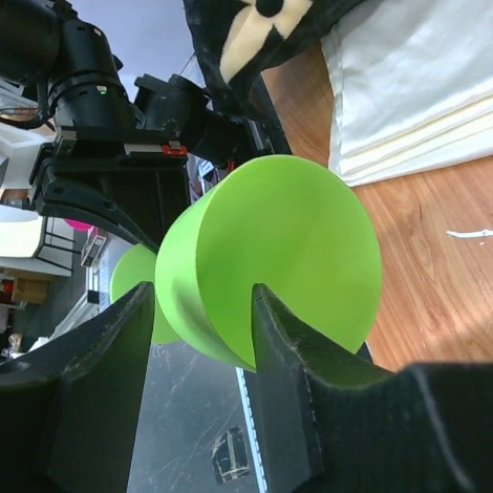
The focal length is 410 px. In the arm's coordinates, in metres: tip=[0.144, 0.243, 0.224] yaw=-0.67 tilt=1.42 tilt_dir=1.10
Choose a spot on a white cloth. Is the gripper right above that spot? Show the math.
White cloth: at (445, 73)
Going straight down, the gripper lands at: (219, 296)
Offset right in the picture ≈ 0.047 m
Offset up in the picture ≈ 0.207 m
Picture right, in the arm's axes = (cos(yaw), sin(yaw)) = (cos(-0.67), sin(-0.67)) = (0.784, -0.621)
Picture up, in the arm's axes = (-sin(yaw), cos(yaw)) = (0.621, 0.784)
Move = offset right · picture right + offset up · picture up = 0.047 · (0.784, -0.621) + 0.207 · (0.621, 0.784) = (0.165, 0.133) m
Goal = tip + move = (0.144, 0.243) + (0.165, 0.133) = (0.309, 0.376) m
Length of the move = √(0.165² + 0.133²) = 0.212 m
Lined up (within 0.02 m)? 0.212 ≥ 0.02, so no
